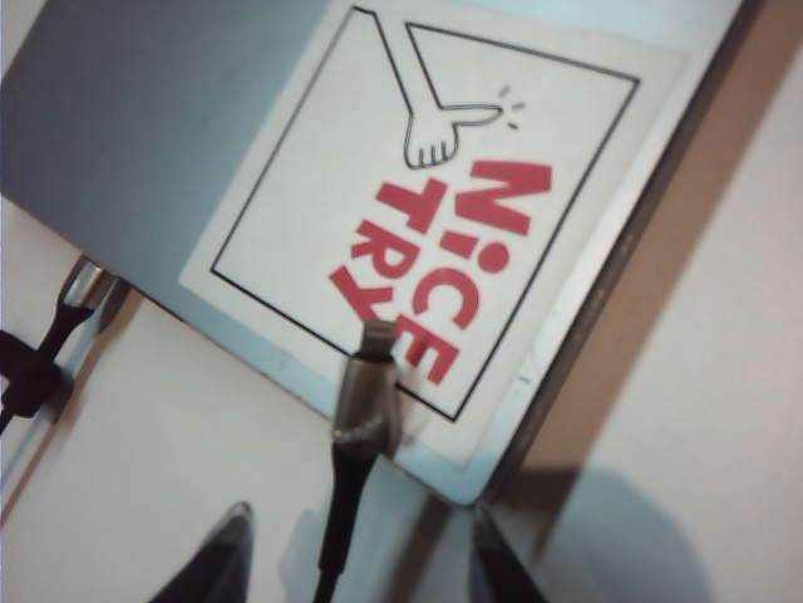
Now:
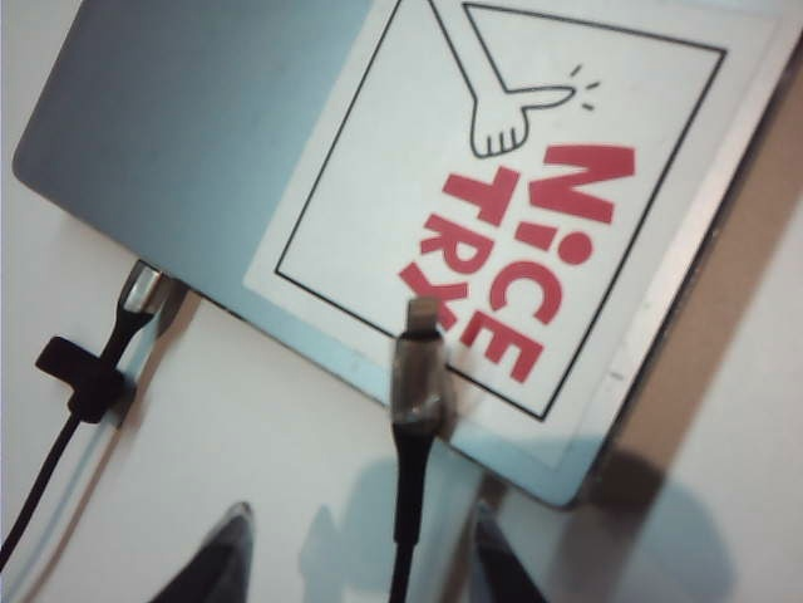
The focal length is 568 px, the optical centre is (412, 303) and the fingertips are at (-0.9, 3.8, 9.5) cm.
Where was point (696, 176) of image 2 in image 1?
[606, 195]
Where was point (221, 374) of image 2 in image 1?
[158, 373]
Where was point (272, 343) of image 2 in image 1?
[211, 343]
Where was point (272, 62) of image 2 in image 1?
[224, 67]
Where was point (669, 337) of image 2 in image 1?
[581, 340]
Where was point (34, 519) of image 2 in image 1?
out of view
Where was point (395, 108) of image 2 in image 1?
[337, 118]
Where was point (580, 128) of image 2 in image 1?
[504, 145]
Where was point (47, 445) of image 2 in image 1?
out of view
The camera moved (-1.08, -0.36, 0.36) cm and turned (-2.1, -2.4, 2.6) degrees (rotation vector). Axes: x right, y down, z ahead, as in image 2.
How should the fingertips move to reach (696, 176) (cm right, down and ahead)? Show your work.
Same point in image 1: (606, 195)
Lens distortion: small
Corrected for the turn = (606, 195) rotated by (2.1, 2.4, -2.6) degrees = (629, 162)
Parallax in x = 629 - 696 = -67 px
Pixels from centre = 629 - 412 = 217 px
Depth = (focal length * move right - pixels from centre * move ahead) / parallax = (568 * (-1.08) - 217 * 0.36) / (-67) = (-613.44 - 78.12) / (-67) = -691.56 / (-67) = 10.3 cm
Right of the camera = (x - centre x) * depth / focal length = (696 - 412) * 10.3 / 568 = 5.2 cm
Down from the camera = (y - centre y) * depth / focal length = (176 - 303) * 10.3 / 568 = -2.3 cm
Offset = (right, down, depth) - fingertips = (5.2, -2.3, 10.3) - (-0.9, 3.8, 9.5) = (6.1, -6.1, 0.8) cm
Would the fingertips close on that exact spot? no
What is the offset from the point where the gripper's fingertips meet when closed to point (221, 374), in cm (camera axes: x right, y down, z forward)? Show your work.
Same point in image 1: (158, 373)
Lens distortion: small
Corrected for the turn = (158, 373) rotated by (2.1, 2.4, -2.6) degrees = (190, 362)
Parallax in x = 190 - 221 = -31 px
Pixels from centre = 190 - 412 = -222 px
Depth = (focal length * move right - pixels from centre * move ahead) / parallax = (568 * (-1.08) - (-222) * 0.36) / (-31) = (-613.44 - (-79.92)) / (-31) = -533.52 / (-31) = 17.2 cm
Right of the camera = (x - centre x) * depth / focal length = (221 - 412) * 17.2 / 568 = -5.8 cm
Down from the camera = (y - centre y) * depth / focal length = (374 - 303) * 17.2 / 568 = 2.1 cm
Offset = (right, down, depth) - fingertips = (-5.8, 2.1, 17.2) - (-0.9, 3.8, 9.5) = (-4.9, -1.7, 7.7) cm
Would the fingertips close on that exact spot? no
